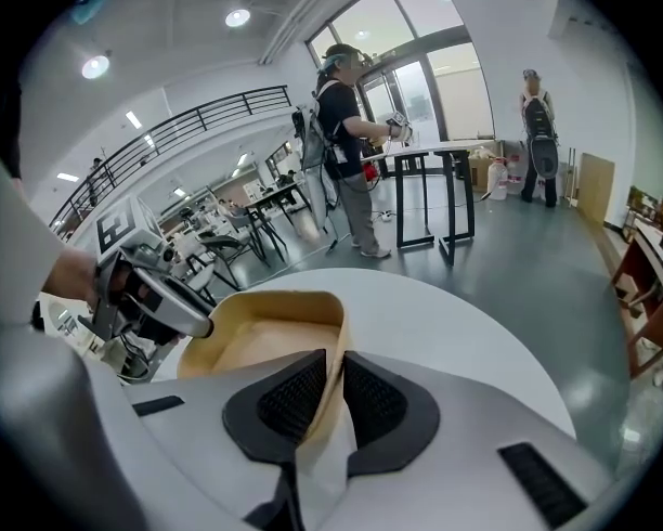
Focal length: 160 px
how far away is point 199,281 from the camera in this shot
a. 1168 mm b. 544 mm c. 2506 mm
a
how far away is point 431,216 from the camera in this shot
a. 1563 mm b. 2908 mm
a
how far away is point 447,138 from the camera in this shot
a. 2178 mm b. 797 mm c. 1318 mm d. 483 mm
a
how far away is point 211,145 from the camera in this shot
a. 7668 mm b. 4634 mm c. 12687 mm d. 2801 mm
d
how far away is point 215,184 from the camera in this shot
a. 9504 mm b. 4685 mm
b
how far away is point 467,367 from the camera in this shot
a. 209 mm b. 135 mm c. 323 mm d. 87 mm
d
